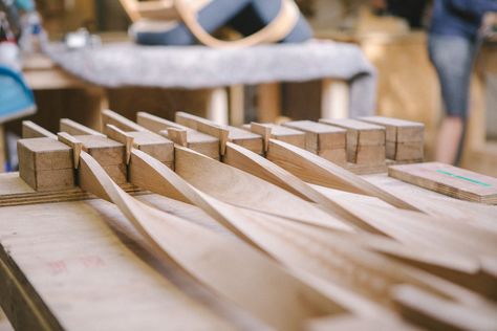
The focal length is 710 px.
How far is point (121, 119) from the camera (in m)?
1.497
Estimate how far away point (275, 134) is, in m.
1.312
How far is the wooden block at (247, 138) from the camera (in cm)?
126.9
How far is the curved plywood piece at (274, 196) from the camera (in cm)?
101.4
